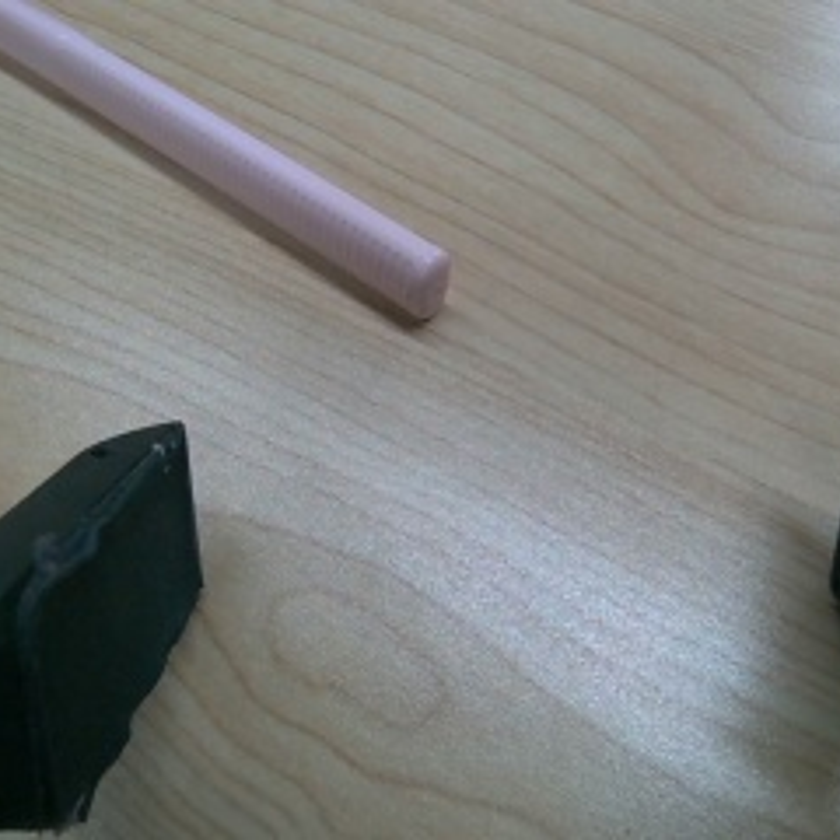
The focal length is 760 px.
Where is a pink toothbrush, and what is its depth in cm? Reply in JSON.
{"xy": [365, 243], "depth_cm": 11.9}
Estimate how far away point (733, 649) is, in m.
0.098
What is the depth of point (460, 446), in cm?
11.1
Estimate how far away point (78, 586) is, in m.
0.063
